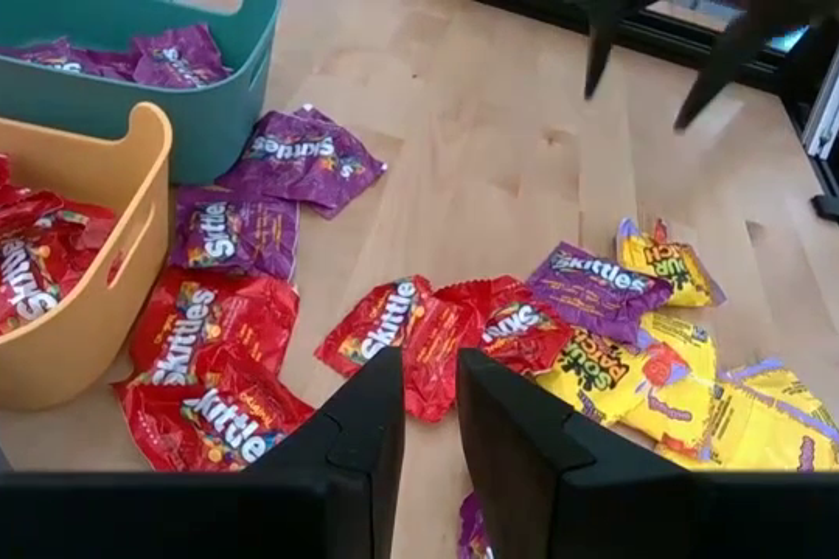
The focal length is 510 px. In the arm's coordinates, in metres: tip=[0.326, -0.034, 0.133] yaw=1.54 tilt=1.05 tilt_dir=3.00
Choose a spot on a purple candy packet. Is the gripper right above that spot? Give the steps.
Purple candy packet: pixel (598, 294)
Spot straight below the gripper: (352, 530)
Gap right in the image ≈ 0.138 m
Gap up in the image ≈ 0.131 m
Image right, in the arm's axes = (cos(yaw), sin(yaw)) = (cos(1.54), sin(1.54)) = (0.031, 1.000)
Image up, in the arm's axes = (-sin(yaw), cos(yaw)) = (-1.000, 0.031)
Move = gap right · image right + gap up · image up = 0.138 · (0.031, 1.000) + 0.131 · (-1.000, 0.031) = (-0.127, 0.142) m
Target = tip + move = (0.326, -0.034) + (-0.127, 0.142) = (0.199, 0.108) m
Length of the move = √((-0.127)² + 0.142²) = 0.191 m
Lined up (within 0.02 m)? 0.191 ≥ 0.02, so no
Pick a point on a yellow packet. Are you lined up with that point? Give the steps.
Yellow packet: pixel (664, 258)
Spot straight below the gripper: (352, 530)
Gap right in the image ≈ 0.190 m
Gap up in the image ≈ 0.164 m
Image right, in the arm's axes = (cos(yaw), sin(yaw)) = (cos(1.54), sin(1.54)) = (0.031, 1.000)
Image up, in the arm's axes = (-sin(yaw), cos(yaw)) = (-1.000, 0.031)
Move = gap right · image right + gap up · image up = 0.190 · (0.031, 1.000) + 0.164 · (-1.000, 0.031) = (-0.158, 0.195) m
Target = tip + move = (0.326, -0.034) + (-0.158, 0.195) = (0.168, 0.161) m
Length of the move = √((-0.158)² + 0.195²) = 0.251 m
Lined up (within 0.02 m)? 0.251 ≥ 0.02, so no
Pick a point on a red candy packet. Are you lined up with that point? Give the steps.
Red candy packet: pixel (212, 311)
Spot straight below the gripper: (352, 530)
Gap right in the image ≈ -0.078 m
Gap up in the image ≈ 0.095 m
Image right, in the arm's axes = (cos(yaw), sin(yaw)) = (cos(1.54), sin(1.54)) = (0.031, 1.000)
Image up, in the arm's axes = (-sin(yaw), cos(yaw)) = (-1.000, 0.031)
Move = gap right · image right + gap up · image up = -0.078 · (0.031, 1.000) + 0.095 · (-1.000, 0.031) = (-0.097, -0.075) m
Target = tip + move = (0.326, -0.034) + (-0.097, -0.075) = (0.229, -0.109) m
Length of the move = √((-0.097)² + (-0.075)²) = 0.123 m
Lined up (within 0.02 m)? 0.123 ≥ 0.02, so no
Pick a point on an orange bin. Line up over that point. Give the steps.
Orange bin: pixel (36, 365)
Spot straight below the gripper: (352, 530)
Gap right in the image ≈ -0.124 m
Gap up in the image ≈ 0.036 m
Image right, in the arm's axes = (cos(yaw), sin(yaw)) = (cos(1.54), sin(1.54)) = (0.031, 1.000)
Image up, in the arm's axes = (-sin(yaw), cos(yaw)) = (-1.000, 0.031)
Move = gap right · image right + gap up · image up = -0.124 · (0.031, 1.000) + 0.036 · (-1.000, 0.031) = (-0.040, -0.123) m
Target = tip + move = (0.326, -0.034) + (-0.040, -0.123) = (0.286, -0.157) m
Length of the move = √((-0.040)² + (-0.123)²) = 0.129 m
Lined up already (within 0.02 m)? 0.129 ≥ 0.02, so no
